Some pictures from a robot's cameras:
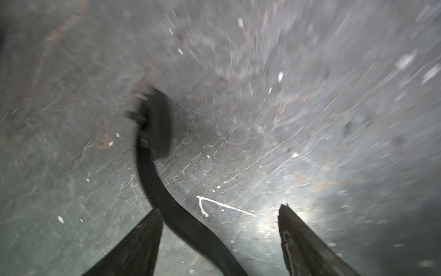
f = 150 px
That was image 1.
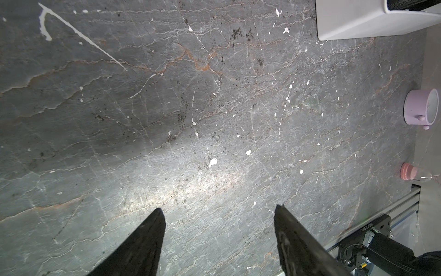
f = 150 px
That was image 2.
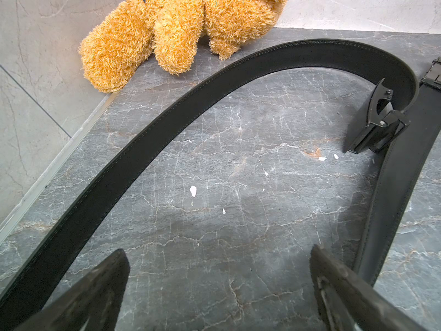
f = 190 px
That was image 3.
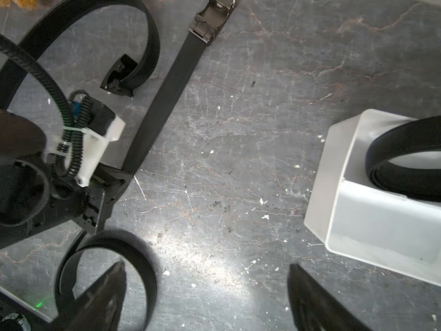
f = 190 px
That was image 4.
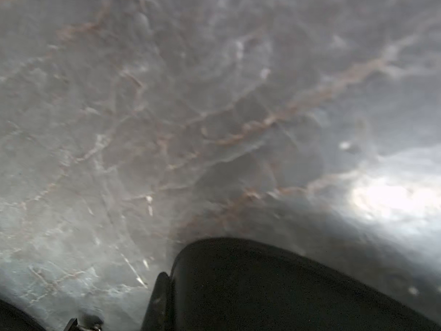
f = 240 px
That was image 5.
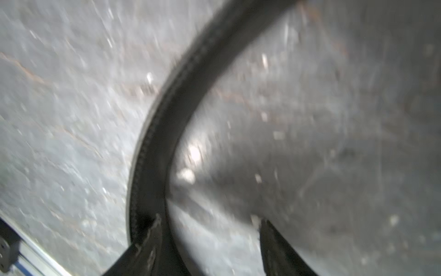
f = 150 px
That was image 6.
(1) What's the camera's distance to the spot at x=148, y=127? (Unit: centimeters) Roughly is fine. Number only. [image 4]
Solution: 32
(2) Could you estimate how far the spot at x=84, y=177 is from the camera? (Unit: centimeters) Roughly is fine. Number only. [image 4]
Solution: 21
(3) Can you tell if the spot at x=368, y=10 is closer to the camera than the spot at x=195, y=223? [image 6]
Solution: yes
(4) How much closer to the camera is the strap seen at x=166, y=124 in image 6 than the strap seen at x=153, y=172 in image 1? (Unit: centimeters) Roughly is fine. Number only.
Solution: 9
